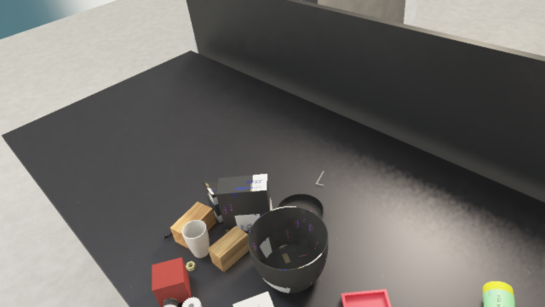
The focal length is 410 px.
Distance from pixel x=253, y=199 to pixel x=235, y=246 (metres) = 0.10m
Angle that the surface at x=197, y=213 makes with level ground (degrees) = 0 deg
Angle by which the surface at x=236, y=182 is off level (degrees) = 0 deg
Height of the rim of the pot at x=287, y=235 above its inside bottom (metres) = 0.09m
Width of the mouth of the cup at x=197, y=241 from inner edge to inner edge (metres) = 0.04m
